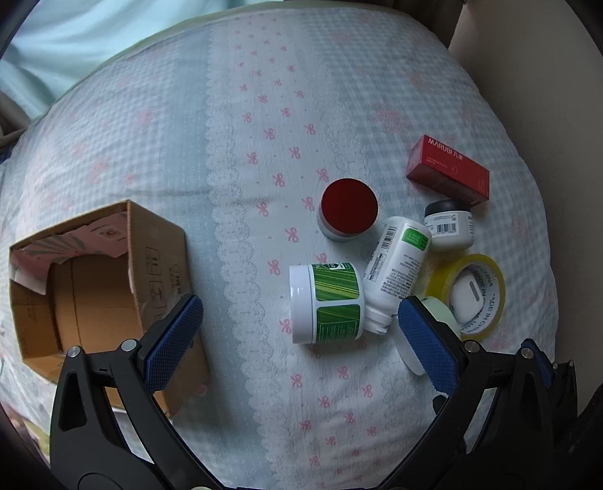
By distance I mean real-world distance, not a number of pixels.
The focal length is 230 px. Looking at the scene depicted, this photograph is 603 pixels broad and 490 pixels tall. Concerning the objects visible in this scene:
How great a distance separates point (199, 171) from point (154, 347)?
0.716 feet

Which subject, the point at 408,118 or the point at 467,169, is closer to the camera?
the point at 467,169

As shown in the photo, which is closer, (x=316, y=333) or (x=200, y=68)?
(x=316, y=333)

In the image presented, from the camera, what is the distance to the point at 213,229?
0.23 m

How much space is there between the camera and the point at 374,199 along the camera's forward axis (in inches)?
7.96

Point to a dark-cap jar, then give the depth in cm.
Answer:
[449,224], 18.7 cm

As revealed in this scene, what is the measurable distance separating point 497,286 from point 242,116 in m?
0.36

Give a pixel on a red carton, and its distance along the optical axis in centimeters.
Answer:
[449, 170], 20.6 centimeters

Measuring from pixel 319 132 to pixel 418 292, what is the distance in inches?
8.33

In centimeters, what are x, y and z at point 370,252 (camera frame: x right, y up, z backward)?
(7.1, -2.2, -23.0)

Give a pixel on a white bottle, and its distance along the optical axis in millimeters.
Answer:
[400, 271], 182 millimeters

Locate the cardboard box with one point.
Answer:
[94,287]

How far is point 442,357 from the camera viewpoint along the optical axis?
6.5 centimetres

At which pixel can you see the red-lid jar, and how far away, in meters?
[349,209], 0.200 meters

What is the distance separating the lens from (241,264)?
0.745 feet

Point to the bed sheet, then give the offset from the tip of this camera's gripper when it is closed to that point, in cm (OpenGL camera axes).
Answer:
(241, 124), offset (-7.3, 16.5, -12.6)

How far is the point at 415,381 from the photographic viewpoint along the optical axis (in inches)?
7.60

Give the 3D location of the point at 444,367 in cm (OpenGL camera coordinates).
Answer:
(5.2, -5.0, -6.2)

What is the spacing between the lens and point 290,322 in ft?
0.71

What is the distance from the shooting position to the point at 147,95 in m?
0.27

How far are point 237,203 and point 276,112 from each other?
0.12m

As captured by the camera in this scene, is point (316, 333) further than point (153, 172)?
No

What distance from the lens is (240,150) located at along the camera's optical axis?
24.8cm
